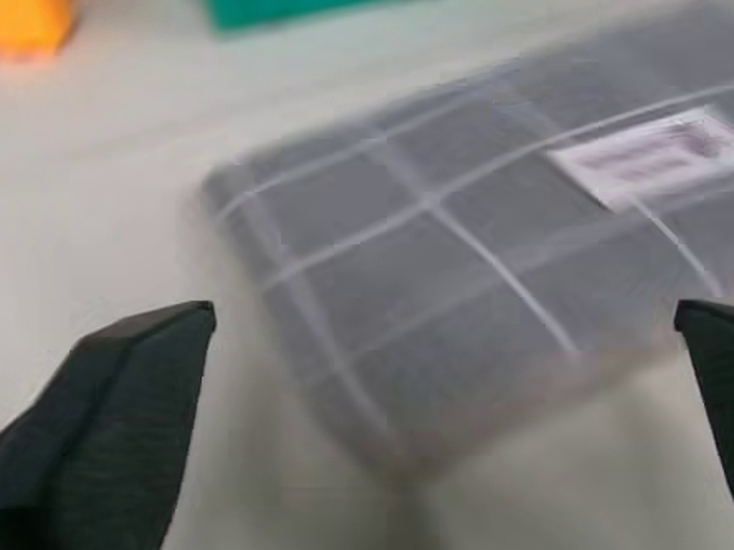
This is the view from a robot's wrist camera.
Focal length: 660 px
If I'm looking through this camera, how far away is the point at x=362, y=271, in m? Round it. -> 0.17m.
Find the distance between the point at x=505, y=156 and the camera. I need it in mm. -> 204mm.
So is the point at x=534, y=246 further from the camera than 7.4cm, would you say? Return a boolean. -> True
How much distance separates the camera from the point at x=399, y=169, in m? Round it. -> 0.21m.
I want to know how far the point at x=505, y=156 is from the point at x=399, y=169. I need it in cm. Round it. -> 3cm.
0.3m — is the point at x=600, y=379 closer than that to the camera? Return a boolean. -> True
